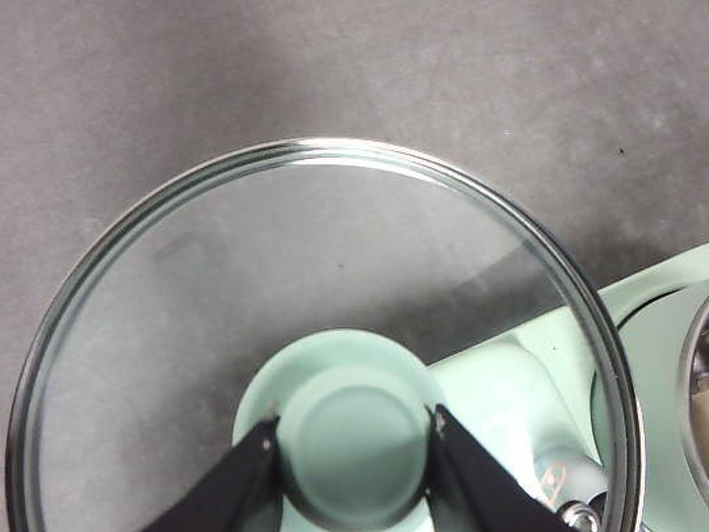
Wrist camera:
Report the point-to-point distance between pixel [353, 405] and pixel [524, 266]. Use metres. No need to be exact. 0.33
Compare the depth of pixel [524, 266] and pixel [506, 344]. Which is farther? pixel [524, 266]
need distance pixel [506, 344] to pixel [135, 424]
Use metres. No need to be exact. 0.23
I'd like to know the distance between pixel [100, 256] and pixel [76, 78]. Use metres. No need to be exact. 0.32
